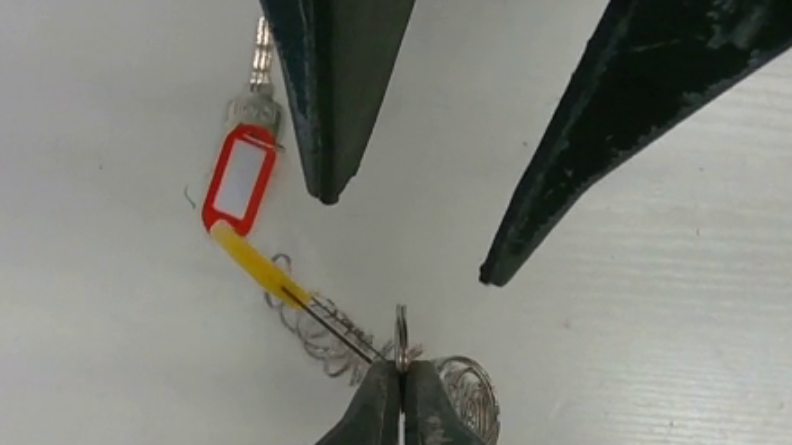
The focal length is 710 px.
Query: Can I get the width of the red tag near 243,168 in mm? Tell me briefly.
Result: It's about 22 mm across.
Query: How long is the red tag near 243,168 in mm? Tell me briefly.
Result: About 40 mm.
